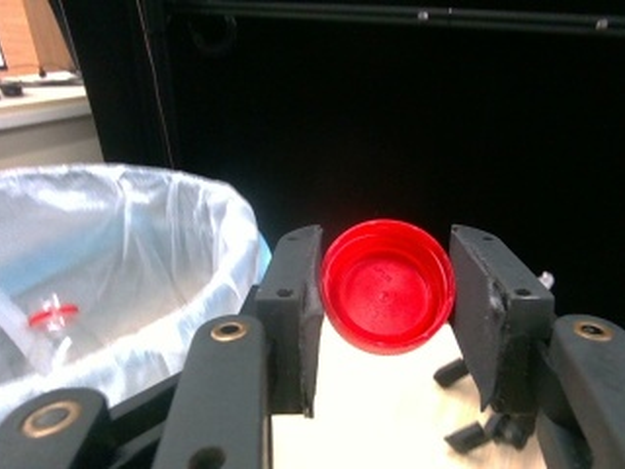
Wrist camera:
How far does the red plastic cap at [385, 286] sit from the surface at [59, 237] in meters? A rough figure will do.
Approx. 0.31 meters.
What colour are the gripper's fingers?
Dark grey or black.
Need to know how much deeper the surface at [184, 57] is than the surface at [354, 290]. I need it in meters. A rough figure will do.
Approx. 1.47 meters.
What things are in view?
A gripper holding a round plastic cap, a bin with a clear liner, a light wooden surface and a dark background are in view.
Distance from camera: which is greater, the red plastic cap at [385, 286] or the surface at [157, 165]?
The surface at [157, 165].
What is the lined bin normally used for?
It is normally used for holding trash.
